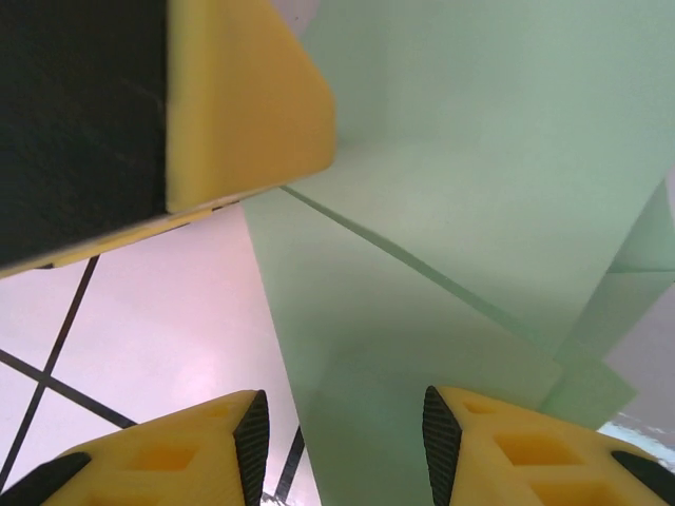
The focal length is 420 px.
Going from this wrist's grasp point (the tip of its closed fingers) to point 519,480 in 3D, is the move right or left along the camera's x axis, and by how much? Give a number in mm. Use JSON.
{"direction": "right", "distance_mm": 23}

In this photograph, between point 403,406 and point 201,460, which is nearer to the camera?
point 201,460

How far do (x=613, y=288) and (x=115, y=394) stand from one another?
16.1 cm

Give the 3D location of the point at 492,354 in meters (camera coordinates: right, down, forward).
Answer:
(0.043, 0.027, 0.114)

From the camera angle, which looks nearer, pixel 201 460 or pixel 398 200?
pixel 201 460

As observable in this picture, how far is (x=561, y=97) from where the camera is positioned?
4.84 inches

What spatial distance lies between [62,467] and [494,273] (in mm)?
106

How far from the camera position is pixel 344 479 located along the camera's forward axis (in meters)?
0.12

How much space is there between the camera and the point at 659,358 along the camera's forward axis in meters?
0.11

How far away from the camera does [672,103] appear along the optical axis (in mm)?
115

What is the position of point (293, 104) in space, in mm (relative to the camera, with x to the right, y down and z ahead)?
(-7, -24, 64)

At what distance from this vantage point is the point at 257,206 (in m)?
0.14

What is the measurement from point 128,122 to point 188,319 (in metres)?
0.11

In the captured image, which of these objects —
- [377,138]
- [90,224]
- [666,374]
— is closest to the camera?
[90,224]

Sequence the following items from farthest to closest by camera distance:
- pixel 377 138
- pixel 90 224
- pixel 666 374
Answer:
pixel 377 138, pixel 666 374, pixel 90 224

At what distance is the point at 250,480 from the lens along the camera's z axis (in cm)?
8.6

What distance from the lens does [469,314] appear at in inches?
4.64

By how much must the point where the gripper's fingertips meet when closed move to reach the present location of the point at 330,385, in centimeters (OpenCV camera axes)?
(-0.4, 0.4, 3.1)

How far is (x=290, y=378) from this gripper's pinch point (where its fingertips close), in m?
0.04

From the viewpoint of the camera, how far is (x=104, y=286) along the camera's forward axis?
0.508 feet

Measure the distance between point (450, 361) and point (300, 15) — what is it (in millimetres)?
134

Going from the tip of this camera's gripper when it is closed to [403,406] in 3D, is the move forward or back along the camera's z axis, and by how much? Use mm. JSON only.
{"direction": "forward", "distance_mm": 24}

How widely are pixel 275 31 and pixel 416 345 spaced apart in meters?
0.09

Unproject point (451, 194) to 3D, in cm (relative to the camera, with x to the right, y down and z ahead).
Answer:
(3.5, -1.9, 12.6)

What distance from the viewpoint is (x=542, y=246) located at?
116 mm

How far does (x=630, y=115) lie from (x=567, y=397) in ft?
0.27

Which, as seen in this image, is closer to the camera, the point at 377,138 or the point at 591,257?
the point at 591,257
